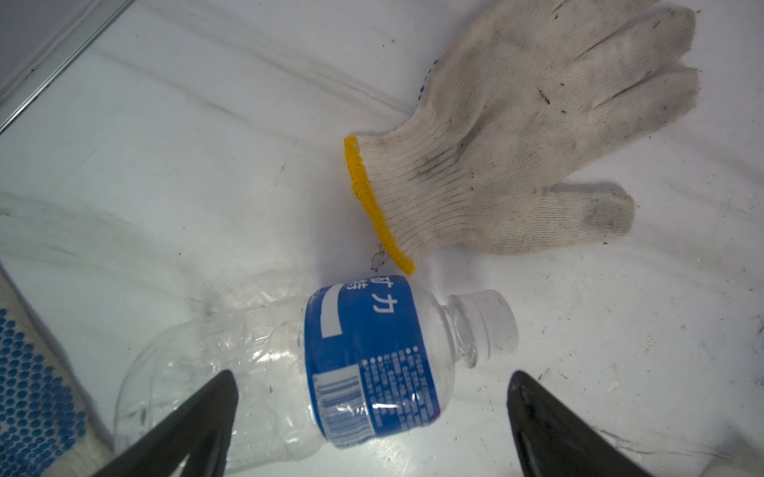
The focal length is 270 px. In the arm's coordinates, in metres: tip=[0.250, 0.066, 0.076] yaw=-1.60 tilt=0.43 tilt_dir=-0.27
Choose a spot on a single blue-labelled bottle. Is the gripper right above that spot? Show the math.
Single blue-labelled bottle: pixel (363, 326)
Where the gripper would land: (371, 384)
Offset right in the picture ~ -0.003 m
Offset up in the picture ~ 0.018 m
Picture right, in the arm's axes = (cos(yaw), sin(yaw)) = (cos(-1.60), sin(-1.60)) = (-0.029, -1.000)
Picture up, in the arm's axes = (-sin(yaw), cos(yaw)) = (1.000, -0.029)
Move = offset right * picture right + offset up * picture up = -0.003 * (-0.029, -1.000) + 0.018 * (1.000, -0.029) = (0.018, 0.002) m
New position = tip + move = (0.250, 0.066) + (0.018, 0.002) = (0.268, 0.068) m
Distance to move = sqrt(0.018**2 + 0.002**2) = 0.018 m
Lined up (within 0.02 m)? 0.018 < 0.02, so yes
